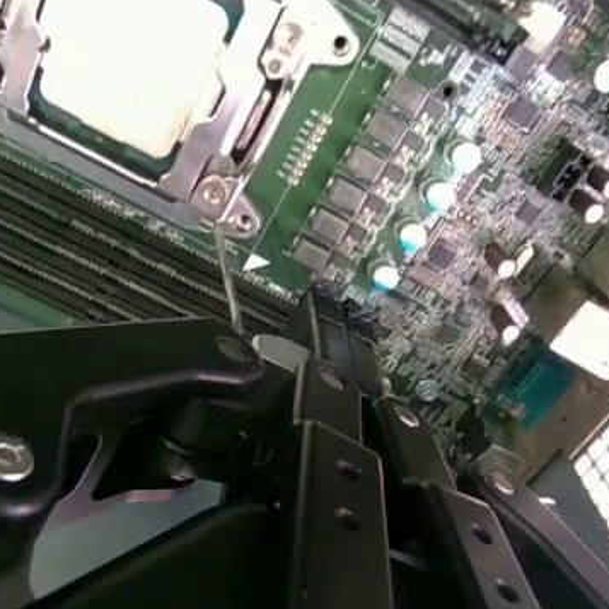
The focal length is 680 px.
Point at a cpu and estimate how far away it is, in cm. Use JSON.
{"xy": [135, 58], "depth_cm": 17.6}
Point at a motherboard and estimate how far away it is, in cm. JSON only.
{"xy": [485, 195], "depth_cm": 20.0}
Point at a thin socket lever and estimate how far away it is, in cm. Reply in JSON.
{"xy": [227, 270], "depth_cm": 21.0}
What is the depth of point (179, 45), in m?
0.174
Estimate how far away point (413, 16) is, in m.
0.176
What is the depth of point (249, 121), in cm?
18.6
